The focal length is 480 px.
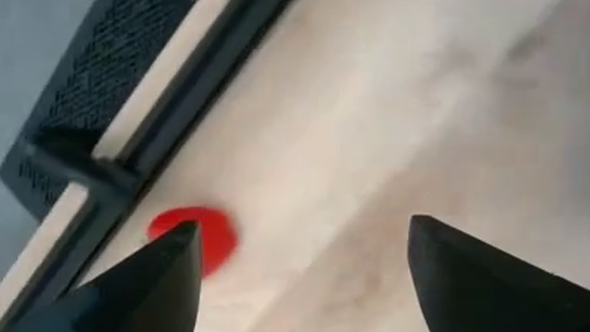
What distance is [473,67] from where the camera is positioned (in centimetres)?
22.2

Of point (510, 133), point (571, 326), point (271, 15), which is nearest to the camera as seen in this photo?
point (571, 326)

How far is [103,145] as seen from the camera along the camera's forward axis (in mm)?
270

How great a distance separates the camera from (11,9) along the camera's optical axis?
4.437 feet

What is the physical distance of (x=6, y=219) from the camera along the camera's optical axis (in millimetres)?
1383

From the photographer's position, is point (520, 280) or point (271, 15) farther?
point (271, 15)

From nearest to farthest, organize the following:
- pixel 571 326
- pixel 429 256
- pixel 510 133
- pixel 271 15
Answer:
1. pixel 571 326
2. pixel 429 256
3. pixel 510 133
4. pixel 271 15

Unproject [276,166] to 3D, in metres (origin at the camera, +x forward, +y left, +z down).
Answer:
(0.252, 0.010, 0.000)

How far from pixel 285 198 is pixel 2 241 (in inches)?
57.29

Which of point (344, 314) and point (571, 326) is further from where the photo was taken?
point (344, 314)

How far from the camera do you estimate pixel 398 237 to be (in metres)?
0.23

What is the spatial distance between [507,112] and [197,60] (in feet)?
0.49

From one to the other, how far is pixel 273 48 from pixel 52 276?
0.19 metres

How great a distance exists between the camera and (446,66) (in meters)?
0.23

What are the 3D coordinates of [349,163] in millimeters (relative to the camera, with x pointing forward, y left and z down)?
(241, -26, -2)

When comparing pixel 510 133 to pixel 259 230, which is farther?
pixel 259 230

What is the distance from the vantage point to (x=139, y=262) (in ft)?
0.26

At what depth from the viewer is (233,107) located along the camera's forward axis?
258mm

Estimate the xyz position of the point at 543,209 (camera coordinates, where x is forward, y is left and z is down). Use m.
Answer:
(0.216, -0.106, 0.018)

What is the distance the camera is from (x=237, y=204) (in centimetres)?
25.9

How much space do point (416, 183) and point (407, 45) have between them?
0.214 ft

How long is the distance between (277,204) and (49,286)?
0.501ft

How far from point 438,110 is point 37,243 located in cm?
25.6
